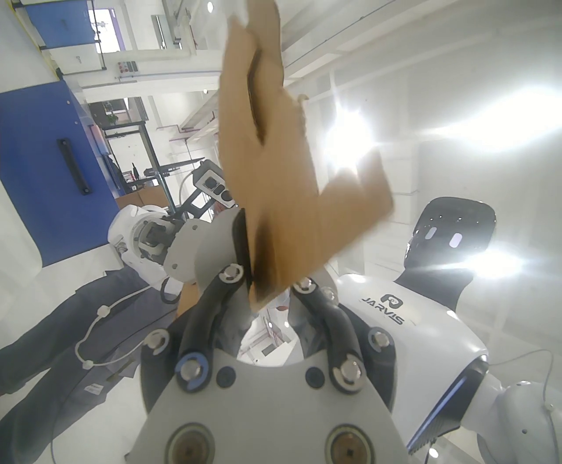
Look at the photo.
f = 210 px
What's the distance from my viewpoint to the point at [491, 95]? I need it in cm. A rough figure will do. Write numbers in words. two hundred ninety-three centimetres
What's the distance from my viewpoint to the point at [302, 451]? I need it in cm. A rough figure will do. Write numbers in words. four centimetres
What's the distance from my viewpoint to the point at [109, 447]? I need it in cm. A rough figure will do. Write numbers in words. one hundred thirty-one centimetres
